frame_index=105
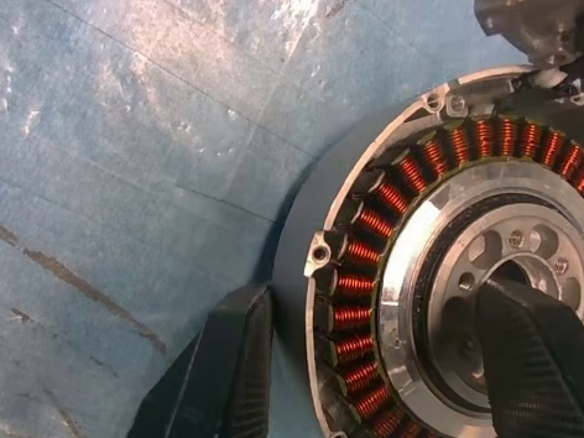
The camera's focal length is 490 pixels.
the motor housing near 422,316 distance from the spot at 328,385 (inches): 0.9
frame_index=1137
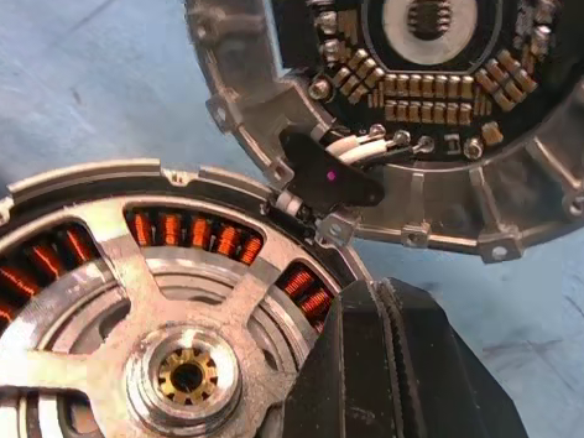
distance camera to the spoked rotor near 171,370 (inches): 3.6
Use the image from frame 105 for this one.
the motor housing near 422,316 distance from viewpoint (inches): 3.8
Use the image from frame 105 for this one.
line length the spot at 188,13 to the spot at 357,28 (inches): 1.5
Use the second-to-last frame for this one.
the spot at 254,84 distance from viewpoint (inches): 4.2
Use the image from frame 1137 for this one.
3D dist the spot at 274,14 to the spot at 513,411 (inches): 2.9
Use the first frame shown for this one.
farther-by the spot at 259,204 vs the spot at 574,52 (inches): 0.9
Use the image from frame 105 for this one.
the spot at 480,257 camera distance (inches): 3.9
